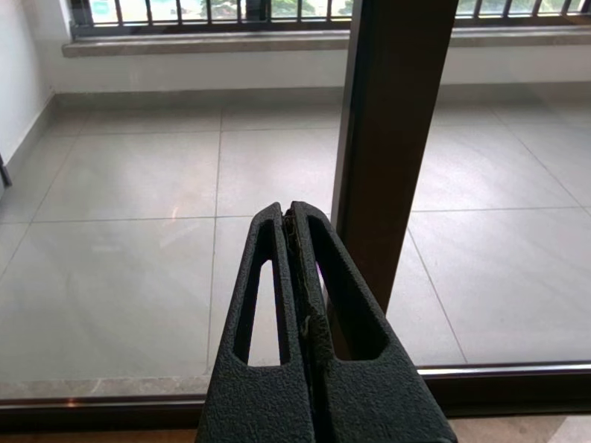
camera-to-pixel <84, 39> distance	183cm
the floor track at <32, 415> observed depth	92cm
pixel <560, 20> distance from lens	207cm
